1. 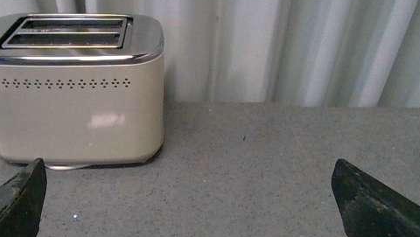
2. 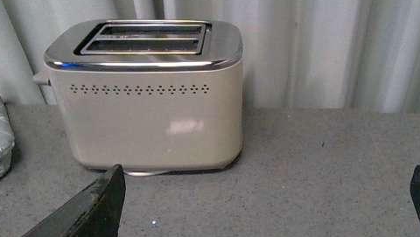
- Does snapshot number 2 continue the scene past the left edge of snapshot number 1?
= yes
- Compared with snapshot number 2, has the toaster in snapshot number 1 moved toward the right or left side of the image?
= left
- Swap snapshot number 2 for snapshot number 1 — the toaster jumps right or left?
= left
